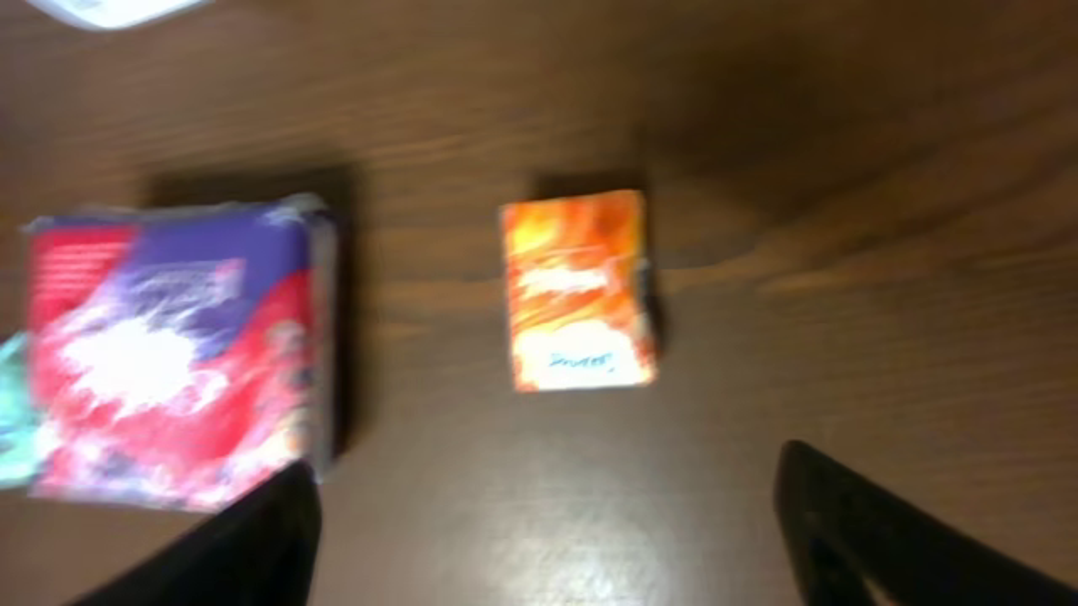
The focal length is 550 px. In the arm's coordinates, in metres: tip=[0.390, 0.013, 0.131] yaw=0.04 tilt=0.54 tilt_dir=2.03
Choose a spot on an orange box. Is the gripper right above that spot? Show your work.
Orange box: pixel (581, 342)
Spot straight below the gripper: (612, 404)
Offset right in the picture ≈ -0.008 m
Offset up in the picture ≈ 0.026 m
Picture right, in the arm's axes = (cos(yaw), sin(yaw)) = (cos(0.04), sin(0.04)) = (0.999, 0.040)
Picture up, in the arm's axes = (-sin(yaw), cos(yaw)) = (-0.040, 0.999)
Move = offset right · picture right + offset up · picture up = -0.008 · (0.999, 0.040) + 0.026 · (-0.040, 0.999) = (-0.009, 0.026) m
Goal = tip + move = (0.390, 0.013) + (-0.009, 0.026) = (0.381, 0.039) m
Length of the move = √((-0.009)² + 0.026²) = 0.028 m
Lined up (within 0.02 m)? 0.028 ≥ 0.02, so no
